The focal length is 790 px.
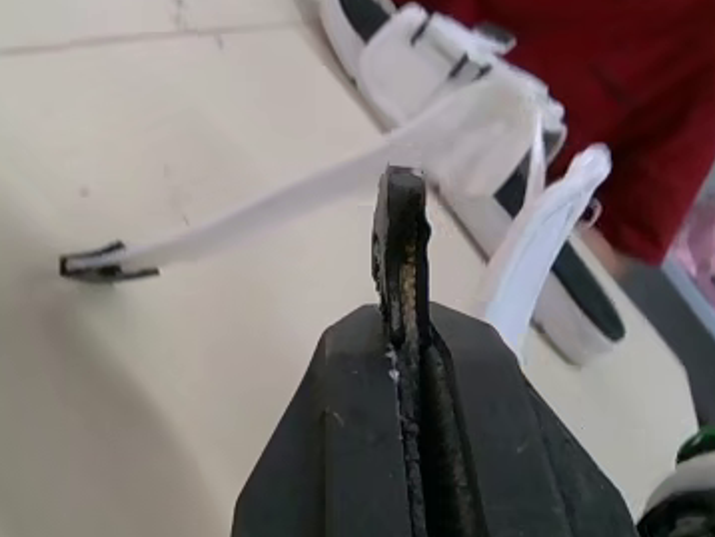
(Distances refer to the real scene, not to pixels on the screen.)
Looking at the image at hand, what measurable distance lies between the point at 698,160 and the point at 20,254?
857 mm

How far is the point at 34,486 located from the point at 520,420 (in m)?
0.104

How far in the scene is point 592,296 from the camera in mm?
466

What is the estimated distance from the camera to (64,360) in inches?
6.37

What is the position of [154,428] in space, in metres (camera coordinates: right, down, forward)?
(-0.044, 0.035, 0.170)

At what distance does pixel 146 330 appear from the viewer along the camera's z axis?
0.187 meters

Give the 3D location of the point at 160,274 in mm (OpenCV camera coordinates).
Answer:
(-51, 2, 203)

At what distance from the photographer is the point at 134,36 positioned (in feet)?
0.898

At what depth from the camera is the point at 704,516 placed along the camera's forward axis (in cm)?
22.6

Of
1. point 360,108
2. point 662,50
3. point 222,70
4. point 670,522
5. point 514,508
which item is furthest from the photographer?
point 662,50

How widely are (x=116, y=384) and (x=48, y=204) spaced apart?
1.93 inches

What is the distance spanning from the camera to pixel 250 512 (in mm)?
64

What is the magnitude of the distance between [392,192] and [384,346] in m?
0.016

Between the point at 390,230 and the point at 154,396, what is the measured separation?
11.2cm

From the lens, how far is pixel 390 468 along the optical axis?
6.4 cm

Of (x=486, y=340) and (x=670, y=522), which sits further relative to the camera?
(x=670, y=522)

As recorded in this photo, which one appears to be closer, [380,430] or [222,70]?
[380,430]

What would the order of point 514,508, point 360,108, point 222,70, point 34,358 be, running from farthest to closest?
point 360,108
point 222,70
point 34,358
point 514,508

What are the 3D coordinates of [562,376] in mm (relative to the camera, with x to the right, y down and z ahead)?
(110, 58, 426)

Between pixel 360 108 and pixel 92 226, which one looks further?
pixel 360 108

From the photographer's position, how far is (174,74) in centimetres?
28.0

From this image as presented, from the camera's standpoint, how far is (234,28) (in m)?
0.353

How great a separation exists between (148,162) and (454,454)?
0.183m
